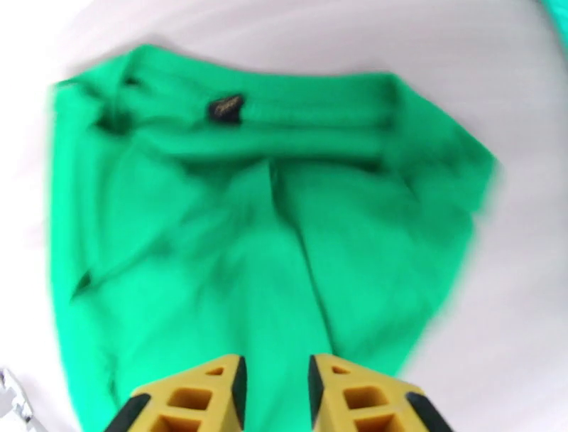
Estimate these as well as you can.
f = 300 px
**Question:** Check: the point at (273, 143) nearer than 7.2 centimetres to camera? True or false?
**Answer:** False

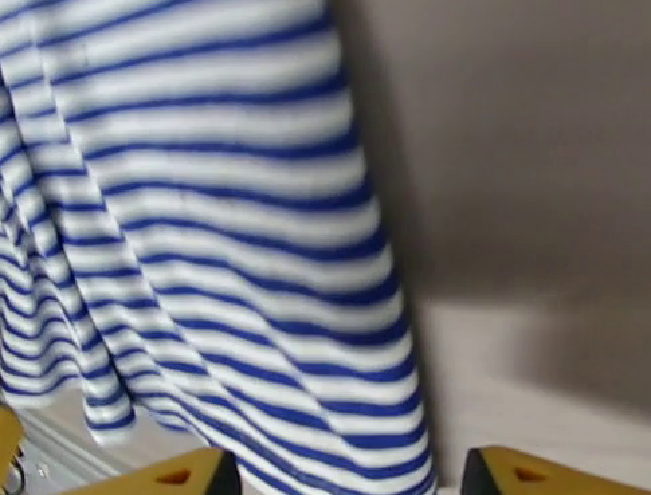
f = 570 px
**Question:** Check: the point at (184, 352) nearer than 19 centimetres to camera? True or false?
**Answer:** True

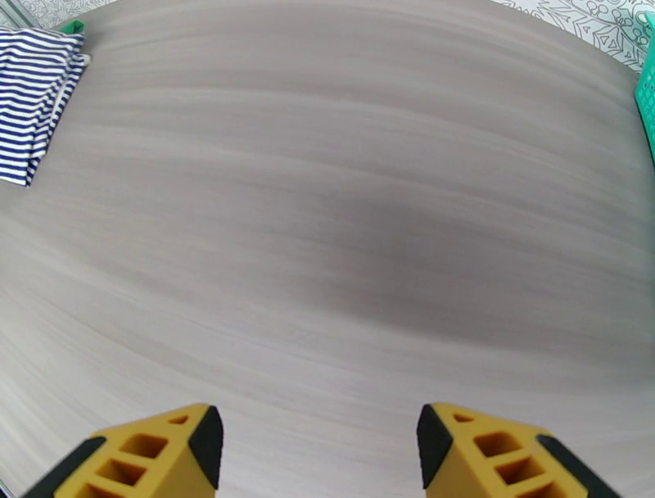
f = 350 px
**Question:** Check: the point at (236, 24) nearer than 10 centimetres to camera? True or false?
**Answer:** False

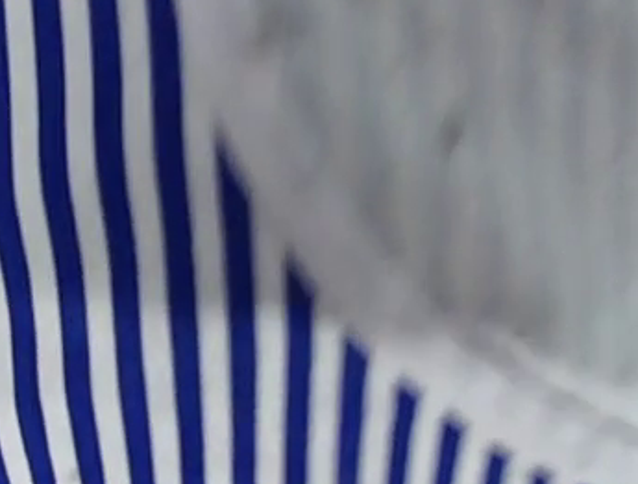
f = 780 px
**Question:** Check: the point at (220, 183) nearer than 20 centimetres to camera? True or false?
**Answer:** True

